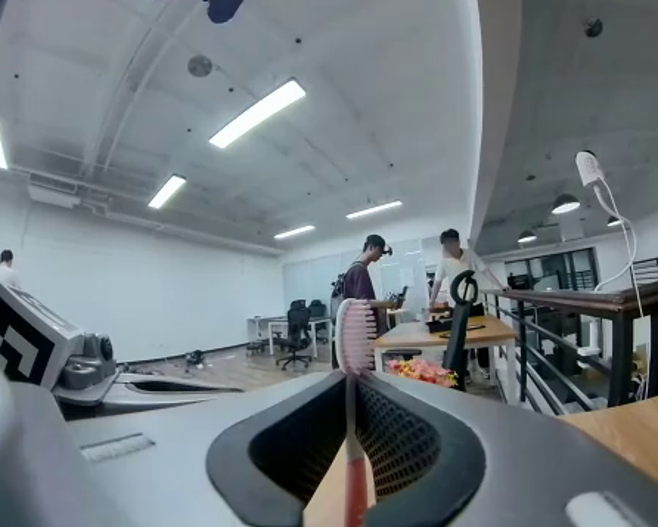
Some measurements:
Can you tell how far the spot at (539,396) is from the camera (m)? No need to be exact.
I'd estimate 1.0 meters.
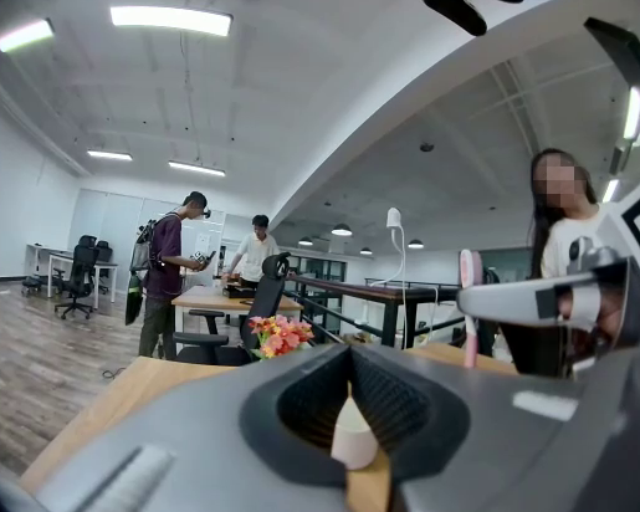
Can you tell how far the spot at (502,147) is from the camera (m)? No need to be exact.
I'd estimate 2.1 meters.
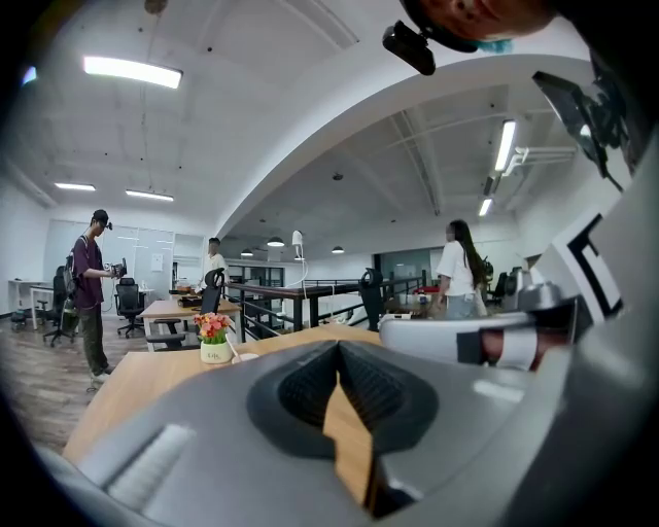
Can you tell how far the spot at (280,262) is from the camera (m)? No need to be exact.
I'd estimate 6.0 meters.
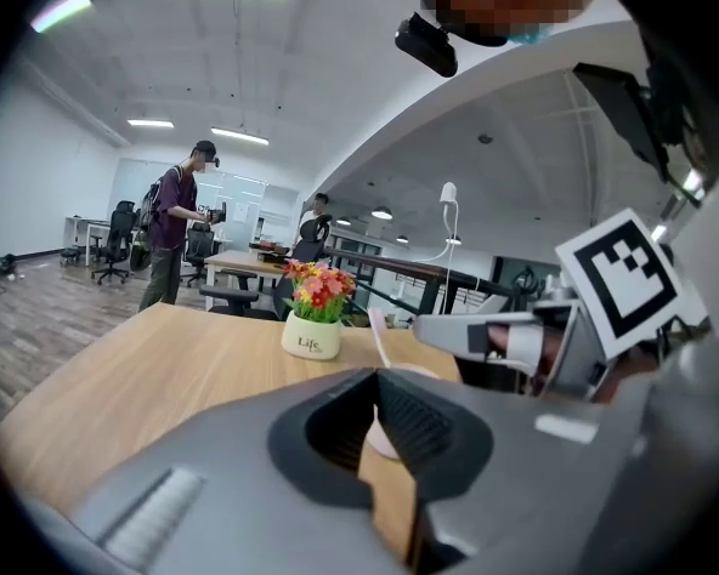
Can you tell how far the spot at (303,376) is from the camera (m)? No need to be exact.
I'd estimate 0.3 meters.
